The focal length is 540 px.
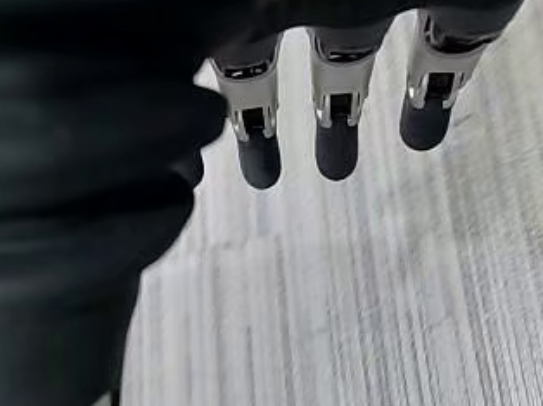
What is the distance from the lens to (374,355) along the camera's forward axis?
1.945 feet

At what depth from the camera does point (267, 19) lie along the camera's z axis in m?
0.095

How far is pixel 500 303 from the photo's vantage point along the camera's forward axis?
1.856 feet

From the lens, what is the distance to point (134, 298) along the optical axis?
0.259 feet

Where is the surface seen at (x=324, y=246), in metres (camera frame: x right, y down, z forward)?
(0.060, 0.052, 0.643)

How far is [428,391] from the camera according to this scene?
0.568m

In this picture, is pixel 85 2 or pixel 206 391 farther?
pixel 206 391

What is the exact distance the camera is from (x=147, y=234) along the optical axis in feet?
0.225

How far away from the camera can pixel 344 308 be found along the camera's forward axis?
2.021 feet

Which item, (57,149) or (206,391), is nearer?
(57,149)

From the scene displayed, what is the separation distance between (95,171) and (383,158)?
1.966ft

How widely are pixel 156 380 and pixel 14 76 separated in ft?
2.327

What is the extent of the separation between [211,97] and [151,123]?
1.3 cm

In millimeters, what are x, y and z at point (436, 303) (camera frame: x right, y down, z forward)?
(175, 108, 584)

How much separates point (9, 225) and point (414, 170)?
59.8 centimetres

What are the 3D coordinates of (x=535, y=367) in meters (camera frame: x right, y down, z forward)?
(0.259, 0.163, 0.543)

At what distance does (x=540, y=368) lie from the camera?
54.1 cm

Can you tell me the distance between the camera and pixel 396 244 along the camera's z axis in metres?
0.613

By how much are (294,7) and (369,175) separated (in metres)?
0.559

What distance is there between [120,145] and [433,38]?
105mm

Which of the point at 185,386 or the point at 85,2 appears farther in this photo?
the point at 185,386
